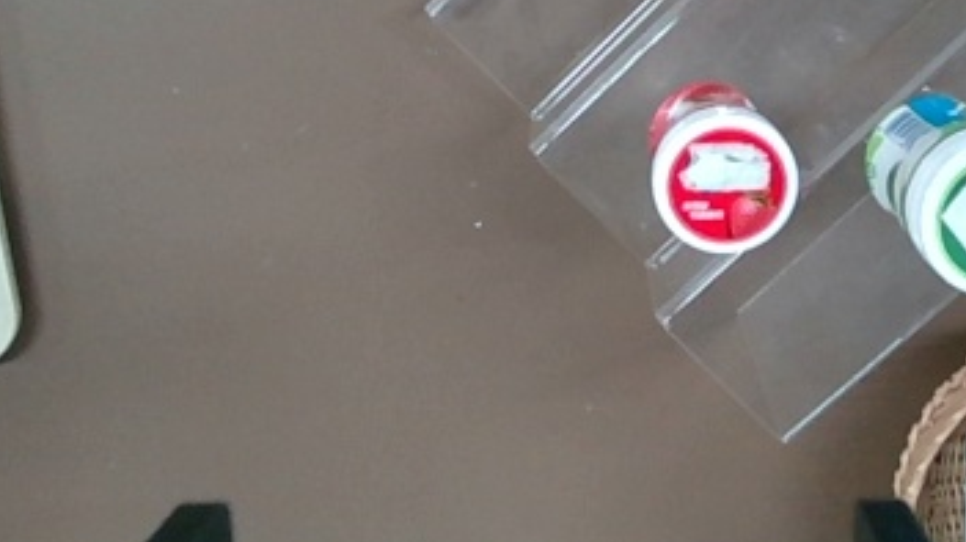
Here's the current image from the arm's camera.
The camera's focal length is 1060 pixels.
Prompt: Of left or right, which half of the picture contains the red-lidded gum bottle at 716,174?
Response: right

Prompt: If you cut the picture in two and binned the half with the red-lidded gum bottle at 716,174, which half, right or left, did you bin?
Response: right

